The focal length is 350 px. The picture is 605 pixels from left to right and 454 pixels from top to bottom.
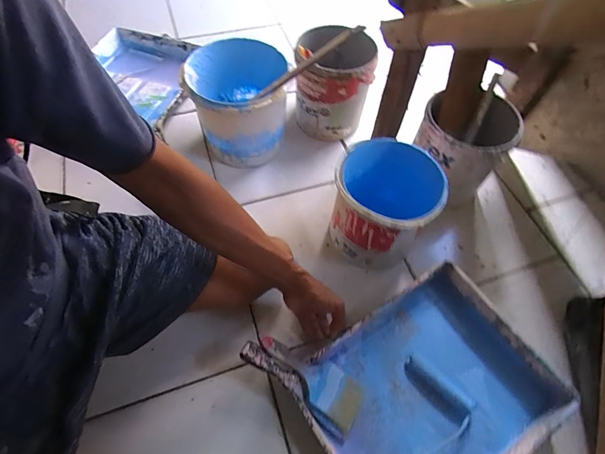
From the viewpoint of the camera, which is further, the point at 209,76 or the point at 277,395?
the point at 209,76

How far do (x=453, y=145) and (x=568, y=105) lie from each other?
25.5cm

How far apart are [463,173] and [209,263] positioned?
19.62 inches

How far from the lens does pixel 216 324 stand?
63.4 cm

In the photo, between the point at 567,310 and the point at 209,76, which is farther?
the point at 209,76

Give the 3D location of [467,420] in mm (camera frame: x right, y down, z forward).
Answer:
(249, 292, 522)

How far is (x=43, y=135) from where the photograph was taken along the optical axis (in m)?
0.253

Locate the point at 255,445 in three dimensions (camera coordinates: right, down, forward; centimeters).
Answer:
(-7.5, 34.2, 54.2)

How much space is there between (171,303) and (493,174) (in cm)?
71.0

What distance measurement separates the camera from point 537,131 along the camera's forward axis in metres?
0.753

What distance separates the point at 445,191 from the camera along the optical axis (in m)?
0.560

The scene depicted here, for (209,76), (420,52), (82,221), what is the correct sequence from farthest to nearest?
(209,76), (420,52), (82,221)

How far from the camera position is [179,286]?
493 mm

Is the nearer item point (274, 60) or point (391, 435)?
point (391, 435)

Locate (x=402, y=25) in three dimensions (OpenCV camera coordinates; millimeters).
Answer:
(154, -308, 529)

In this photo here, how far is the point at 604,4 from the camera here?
0.910 feet

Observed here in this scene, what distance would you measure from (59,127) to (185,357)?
1.501ft

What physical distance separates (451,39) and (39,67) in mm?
421

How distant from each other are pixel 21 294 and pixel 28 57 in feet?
0.708

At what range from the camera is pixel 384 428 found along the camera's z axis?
53.2cm

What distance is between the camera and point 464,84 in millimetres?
658

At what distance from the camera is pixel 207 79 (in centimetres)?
73.8

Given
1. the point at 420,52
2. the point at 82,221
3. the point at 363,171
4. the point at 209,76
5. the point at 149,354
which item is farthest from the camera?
the point at 209,76
